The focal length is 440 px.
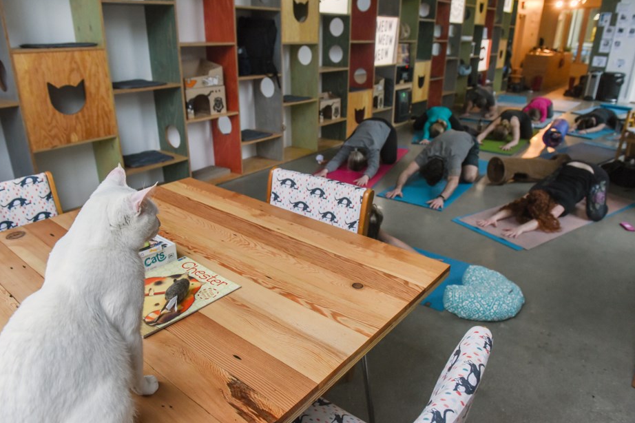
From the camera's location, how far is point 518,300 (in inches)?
89.0

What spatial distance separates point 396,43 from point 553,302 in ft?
14.0

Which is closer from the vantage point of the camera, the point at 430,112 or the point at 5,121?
the point at 5,121

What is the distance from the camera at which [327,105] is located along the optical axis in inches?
195

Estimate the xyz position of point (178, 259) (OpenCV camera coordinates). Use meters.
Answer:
(-0.41, 0.14, 1.28)

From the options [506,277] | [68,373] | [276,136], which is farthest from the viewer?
[276,136]

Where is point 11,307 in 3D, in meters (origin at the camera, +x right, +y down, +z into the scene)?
(-0.71, 0.22, 1.02)

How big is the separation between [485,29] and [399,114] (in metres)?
3.26

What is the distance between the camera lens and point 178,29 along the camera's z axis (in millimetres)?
3309

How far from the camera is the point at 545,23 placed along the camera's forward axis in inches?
460

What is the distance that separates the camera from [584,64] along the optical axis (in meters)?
10.5

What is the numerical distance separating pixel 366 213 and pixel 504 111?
4.89 meters

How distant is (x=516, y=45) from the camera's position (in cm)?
1170

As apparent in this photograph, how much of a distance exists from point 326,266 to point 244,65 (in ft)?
10.4

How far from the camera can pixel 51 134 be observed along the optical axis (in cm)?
275

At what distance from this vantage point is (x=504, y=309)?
2180 millimetres

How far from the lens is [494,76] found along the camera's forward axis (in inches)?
357

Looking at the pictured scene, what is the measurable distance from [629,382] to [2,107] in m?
3.50

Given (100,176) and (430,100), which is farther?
(430,100)

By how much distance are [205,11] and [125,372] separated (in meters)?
3.74

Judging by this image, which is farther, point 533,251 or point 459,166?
point 459,166

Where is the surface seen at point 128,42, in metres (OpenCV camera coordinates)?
(-1.45, -1.30, 3.39)

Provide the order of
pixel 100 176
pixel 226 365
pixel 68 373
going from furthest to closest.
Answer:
pixel 100 176, pixel 226 365, pixel 68 373
